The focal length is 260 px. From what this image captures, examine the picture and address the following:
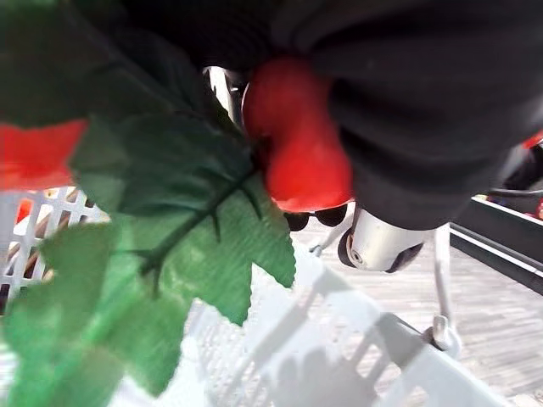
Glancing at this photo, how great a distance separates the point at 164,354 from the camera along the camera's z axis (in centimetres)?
6.8

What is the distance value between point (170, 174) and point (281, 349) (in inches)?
8.79

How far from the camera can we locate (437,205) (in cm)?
6.4

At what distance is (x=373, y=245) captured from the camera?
9.3 cm

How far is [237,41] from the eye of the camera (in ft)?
0.215

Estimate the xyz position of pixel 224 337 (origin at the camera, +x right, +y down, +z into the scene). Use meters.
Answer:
(-0.056, 0.131, 0.268)

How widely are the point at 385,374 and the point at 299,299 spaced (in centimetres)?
9.8

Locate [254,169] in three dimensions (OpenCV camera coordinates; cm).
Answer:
(-0.8, -1.3, 8.1)

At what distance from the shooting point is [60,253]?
6.3cm

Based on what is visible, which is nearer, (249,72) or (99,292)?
(99,292)

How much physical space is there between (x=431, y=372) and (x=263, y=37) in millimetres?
202

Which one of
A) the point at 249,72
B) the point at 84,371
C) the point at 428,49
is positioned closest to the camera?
the point at 428,49

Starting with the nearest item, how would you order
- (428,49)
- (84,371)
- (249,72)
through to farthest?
(428,49) < (84,371) < (249,72)

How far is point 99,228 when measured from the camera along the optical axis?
6.4 centimetres

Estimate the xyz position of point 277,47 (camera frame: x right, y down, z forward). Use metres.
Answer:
(0.000, -0.043, 0.068)

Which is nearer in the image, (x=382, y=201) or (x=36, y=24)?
(x=36, y=24)

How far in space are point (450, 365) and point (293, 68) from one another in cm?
19.0

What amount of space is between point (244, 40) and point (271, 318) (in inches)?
9.64

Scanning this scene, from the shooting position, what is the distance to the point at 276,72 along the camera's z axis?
73 mm

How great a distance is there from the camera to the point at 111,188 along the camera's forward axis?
0.061 metres

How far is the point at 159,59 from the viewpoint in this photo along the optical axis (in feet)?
0.201

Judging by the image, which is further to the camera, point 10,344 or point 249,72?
point 249,72

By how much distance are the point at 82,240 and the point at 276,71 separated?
0.068 metres
